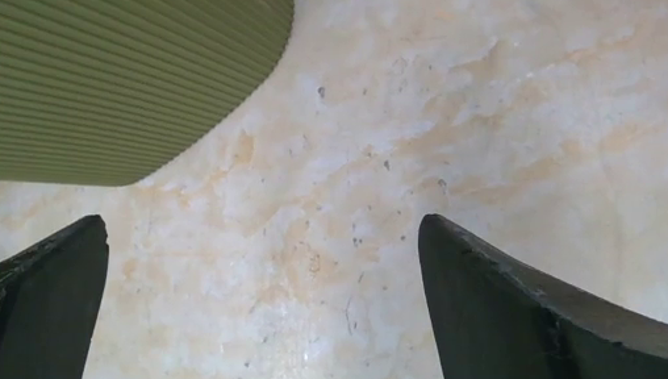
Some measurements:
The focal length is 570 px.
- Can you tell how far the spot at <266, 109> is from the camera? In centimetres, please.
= 32.6
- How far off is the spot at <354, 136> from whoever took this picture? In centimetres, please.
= 30.0
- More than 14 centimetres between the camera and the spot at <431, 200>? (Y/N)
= Y
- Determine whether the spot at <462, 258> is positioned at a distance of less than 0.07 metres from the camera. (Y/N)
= N
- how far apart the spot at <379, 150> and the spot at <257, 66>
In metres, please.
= 0.084
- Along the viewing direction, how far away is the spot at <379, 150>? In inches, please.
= 11.5
